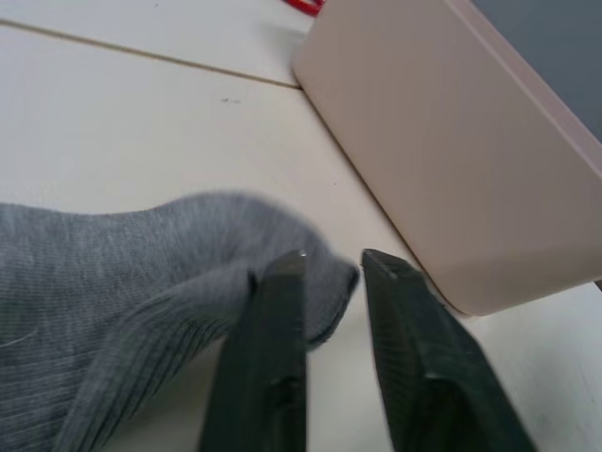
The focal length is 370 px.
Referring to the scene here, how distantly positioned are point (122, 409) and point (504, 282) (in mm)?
197

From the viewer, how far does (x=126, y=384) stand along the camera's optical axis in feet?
0.23

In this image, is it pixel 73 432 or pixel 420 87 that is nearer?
pixel 73 432

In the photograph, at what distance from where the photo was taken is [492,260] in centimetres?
20.2

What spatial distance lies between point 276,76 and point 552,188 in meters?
0.18

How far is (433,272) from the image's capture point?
229 mm

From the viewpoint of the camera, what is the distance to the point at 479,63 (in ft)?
0.61

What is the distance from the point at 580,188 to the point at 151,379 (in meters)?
0.19

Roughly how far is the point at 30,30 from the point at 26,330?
0.14 m

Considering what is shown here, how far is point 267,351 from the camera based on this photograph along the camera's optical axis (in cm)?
6.0

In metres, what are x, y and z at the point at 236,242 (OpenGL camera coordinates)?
(-0.019, -0.005, -0.111)

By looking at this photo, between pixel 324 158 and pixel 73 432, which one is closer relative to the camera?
pixel 73 432

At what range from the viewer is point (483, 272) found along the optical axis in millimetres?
208

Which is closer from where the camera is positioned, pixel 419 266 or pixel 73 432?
pixel 73 432

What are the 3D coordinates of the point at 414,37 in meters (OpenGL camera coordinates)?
(0.062, 0.103, -0.203)

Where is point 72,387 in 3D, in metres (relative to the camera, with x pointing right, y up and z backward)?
(-0.046, -0.033, -0.073)

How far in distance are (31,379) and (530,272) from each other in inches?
8.25

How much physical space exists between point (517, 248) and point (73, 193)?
7.90 inches

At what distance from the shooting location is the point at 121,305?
3.32 inches

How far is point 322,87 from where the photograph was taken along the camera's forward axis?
0.836ft

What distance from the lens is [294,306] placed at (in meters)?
0.07
